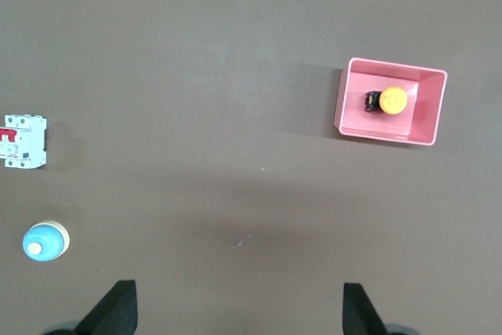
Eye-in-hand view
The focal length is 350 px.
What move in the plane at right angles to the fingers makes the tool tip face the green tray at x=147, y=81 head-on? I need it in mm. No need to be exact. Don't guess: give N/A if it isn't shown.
N/A
Point to the yellow button, then give the depth in mm. Don't guess: give N/A if it isn't shown.
x=393, y=101, 485 millimetres
